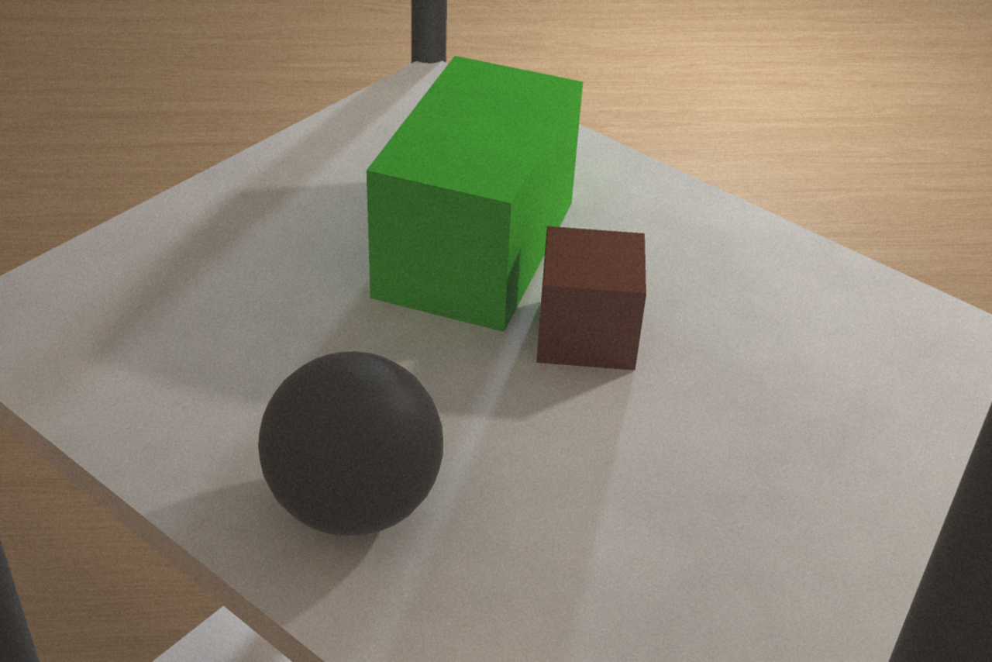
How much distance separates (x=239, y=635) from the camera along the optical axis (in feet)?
2.33

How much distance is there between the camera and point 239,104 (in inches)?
45.81

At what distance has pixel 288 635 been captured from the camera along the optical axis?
1.245 feet

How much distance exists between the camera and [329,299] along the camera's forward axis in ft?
1.63

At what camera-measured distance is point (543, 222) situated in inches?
19.94

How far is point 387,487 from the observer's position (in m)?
0.38

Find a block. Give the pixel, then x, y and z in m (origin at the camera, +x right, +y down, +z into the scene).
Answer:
(592, 298), at (0.034, -0.012, 0.451)

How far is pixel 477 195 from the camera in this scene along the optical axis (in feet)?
1.48

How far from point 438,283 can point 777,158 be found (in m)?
0.71

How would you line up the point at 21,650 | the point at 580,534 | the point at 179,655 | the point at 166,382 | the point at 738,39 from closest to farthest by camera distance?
the point at 580,534 → the point at 166,382 → the point at 21,650 → the point at 179,655 → the point at 738,39

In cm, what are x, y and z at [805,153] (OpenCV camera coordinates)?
(27.3, -15.7, 113.9)

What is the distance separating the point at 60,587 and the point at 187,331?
338 mm

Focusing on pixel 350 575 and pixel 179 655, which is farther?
pixel 179 655

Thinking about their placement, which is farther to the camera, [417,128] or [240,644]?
[240,644]

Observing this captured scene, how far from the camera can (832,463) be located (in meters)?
0.44

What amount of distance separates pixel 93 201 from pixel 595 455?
28.20 inches

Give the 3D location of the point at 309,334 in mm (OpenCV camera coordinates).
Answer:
(-69, 1, 480)

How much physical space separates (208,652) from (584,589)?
37.1cm
